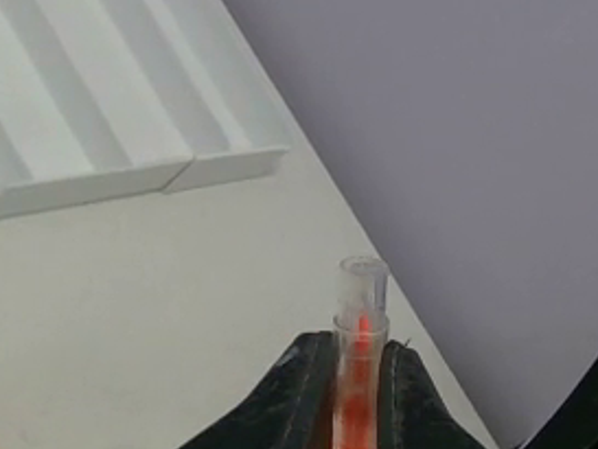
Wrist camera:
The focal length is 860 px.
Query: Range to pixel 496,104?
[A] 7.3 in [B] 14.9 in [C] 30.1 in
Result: C
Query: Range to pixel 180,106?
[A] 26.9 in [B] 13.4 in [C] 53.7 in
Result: A
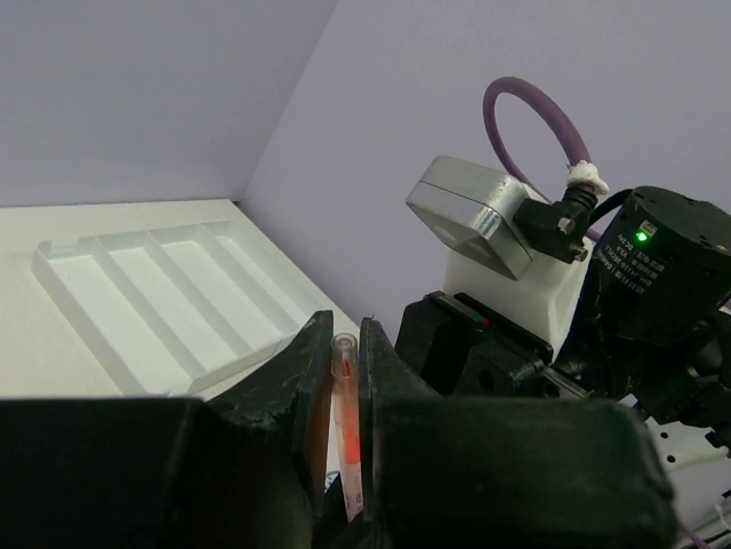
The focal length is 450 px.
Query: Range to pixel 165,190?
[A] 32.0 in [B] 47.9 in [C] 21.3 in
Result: A
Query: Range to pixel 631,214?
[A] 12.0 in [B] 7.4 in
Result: B
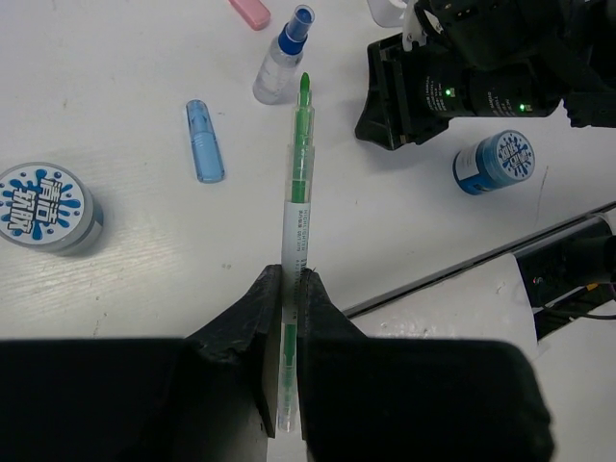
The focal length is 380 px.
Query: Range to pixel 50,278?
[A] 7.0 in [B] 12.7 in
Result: B
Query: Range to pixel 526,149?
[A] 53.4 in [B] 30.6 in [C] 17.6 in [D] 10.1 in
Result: C
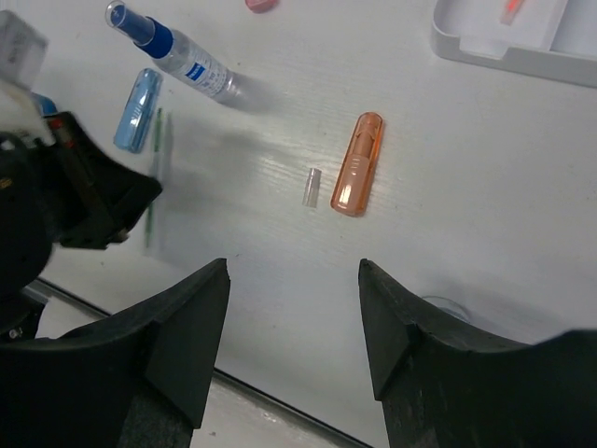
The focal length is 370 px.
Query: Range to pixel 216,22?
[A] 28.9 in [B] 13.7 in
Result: B
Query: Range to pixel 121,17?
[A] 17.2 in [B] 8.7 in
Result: B
